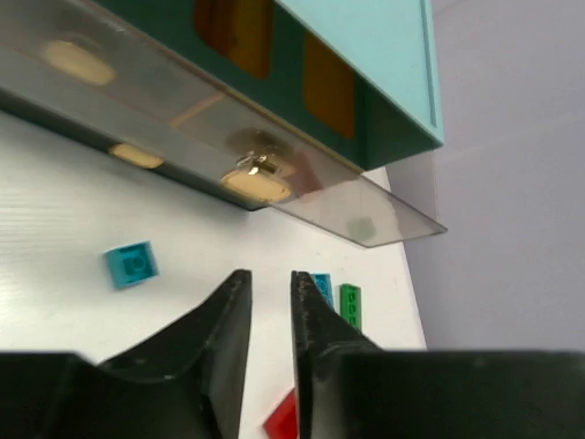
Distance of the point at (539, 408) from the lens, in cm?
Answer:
approx. 3.2cm
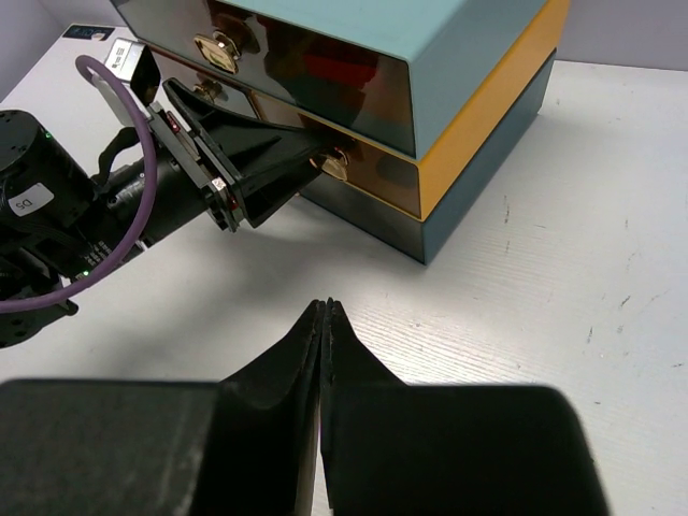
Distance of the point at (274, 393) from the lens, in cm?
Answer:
approx. 7.1cm
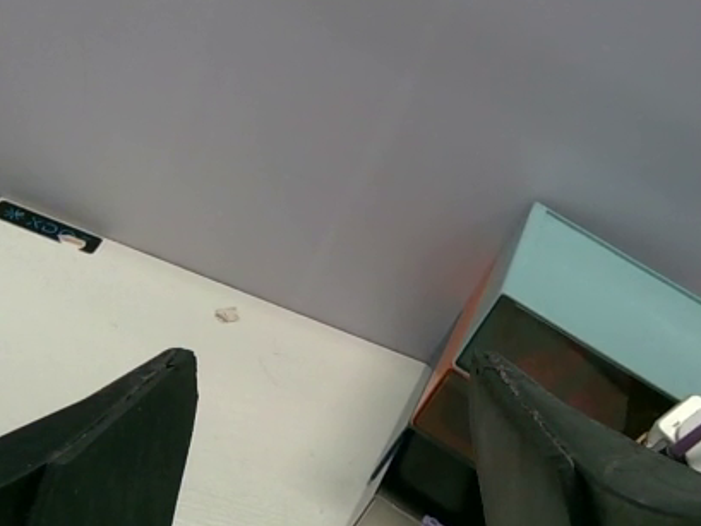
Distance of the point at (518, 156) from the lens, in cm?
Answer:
approx. 67.0cm
